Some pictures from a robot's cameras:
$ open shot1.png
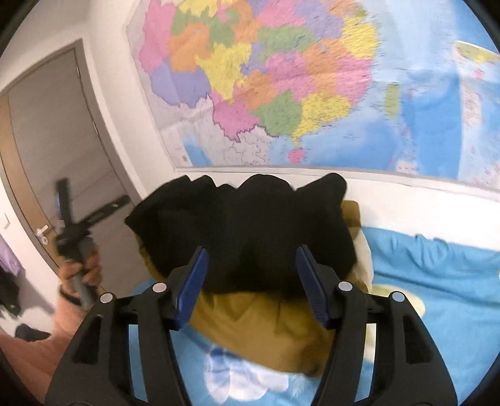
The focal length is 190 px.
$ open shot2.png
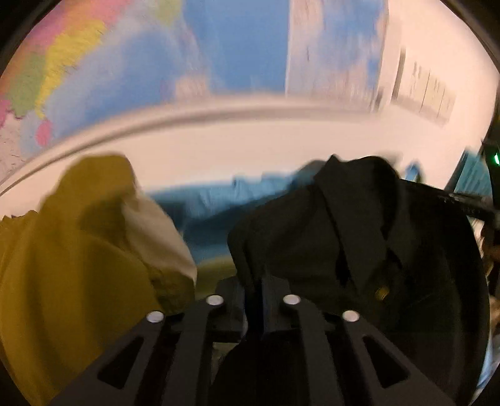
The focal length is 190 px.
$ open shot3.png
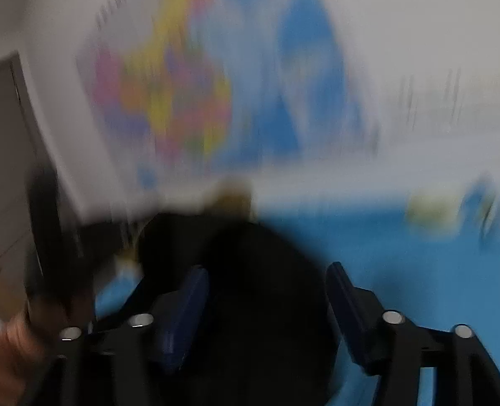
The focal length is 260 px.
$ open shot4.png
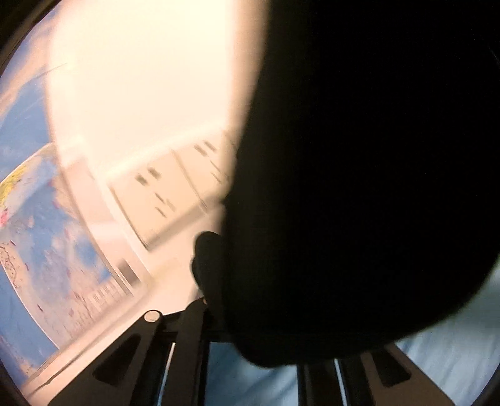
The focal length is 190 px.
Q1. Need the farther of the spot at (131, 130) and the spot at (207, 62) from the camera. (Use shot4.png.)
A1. spot at (207, 62)

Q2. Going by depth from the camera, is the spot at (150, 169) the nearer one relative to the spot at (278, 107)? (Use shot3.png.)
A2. No

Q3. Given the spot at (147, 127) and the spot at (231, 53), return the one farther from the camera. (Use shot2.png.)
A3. spot at (147, 127)

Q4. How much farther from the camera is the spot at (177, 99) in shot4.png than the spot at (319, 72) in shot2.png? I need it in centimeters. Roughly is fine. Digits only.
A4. 6

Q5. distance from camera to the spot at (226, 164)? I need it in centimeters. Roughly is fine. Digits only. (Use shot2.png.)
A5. 22

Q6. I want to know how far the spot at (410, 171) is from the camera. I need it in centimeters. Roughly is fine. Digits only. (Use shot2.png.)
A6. 30

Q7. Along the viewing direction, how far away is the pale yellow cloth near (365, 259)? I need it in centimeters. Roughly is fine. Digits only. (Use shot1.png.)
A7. 25

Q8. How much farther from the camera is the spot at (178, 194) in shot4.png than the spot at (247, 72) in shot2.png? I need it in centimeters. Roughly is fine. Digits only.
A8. 7

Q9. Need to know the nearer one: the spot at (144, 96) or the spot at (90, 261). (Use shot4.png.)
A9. spot at (90, 261)

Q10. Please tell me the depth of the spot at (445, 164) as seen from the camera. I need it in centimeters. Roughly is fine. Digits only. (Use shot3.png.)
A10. 35

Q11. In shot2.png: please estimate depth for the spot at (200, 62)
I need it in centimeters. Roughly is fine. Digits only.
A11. 13

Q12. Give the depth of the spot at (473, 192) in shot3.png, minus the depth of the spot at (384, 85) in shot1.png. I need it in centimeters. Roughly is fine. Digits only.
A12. 17

